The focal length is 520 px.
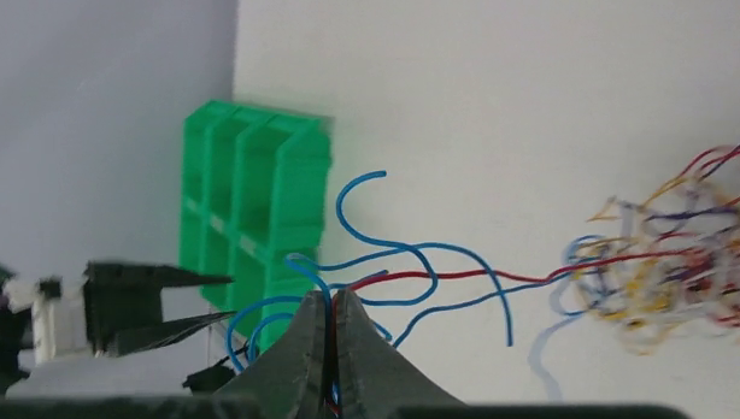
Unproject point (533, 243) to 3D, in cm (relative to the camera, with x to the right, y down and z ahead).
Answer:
(13.8, 2.9, 45.3)

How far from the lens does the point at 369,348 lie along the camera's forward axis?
0.313 feet

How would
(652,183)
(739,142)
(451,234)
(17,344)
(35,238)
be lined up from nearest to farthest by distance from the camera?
(739,142) → (652,183) → (17,344) → (451,234) → (35,238)

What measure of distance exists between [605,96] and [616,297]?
0.495 ft

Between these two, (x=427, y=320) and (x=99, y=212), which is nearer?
(x=427, y=320)

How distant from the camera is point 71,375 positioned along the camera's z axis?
93.2cm

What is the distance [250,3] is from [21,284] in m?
0.623

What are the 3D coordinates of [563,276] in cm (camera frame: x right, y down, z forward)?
(15.6, 5.4, 43.1)

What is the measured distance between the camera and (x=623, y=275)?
39.3 centimetres

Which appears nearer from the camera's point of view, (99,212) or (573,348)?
(573,348)

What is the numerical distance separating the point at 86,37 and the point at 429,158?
0.647m

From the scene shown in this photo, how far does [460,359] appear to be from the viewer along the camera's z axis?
0.518m

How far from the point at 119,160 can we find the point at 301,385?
0.941 metres

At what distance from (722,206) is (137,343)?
1.438 feet

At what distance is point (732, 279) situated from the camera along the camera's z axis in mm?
341

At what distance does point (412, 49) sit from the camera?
56.3 cm

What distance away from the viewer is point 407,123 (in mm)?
572

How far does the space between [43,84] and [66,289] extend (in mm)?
581

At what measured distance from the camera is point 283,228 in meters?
0.655

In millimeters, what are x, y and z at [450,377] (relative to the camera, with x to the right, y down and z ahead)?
(79, 171, 527)

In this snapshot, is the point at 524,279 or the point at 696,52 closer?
the point at 696,52

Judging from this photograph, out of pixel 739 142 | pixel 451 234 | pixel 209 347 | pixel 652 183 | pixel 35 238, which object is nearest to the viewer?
pixel 739 142

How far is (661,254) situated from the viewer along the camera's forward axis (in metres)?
0.373
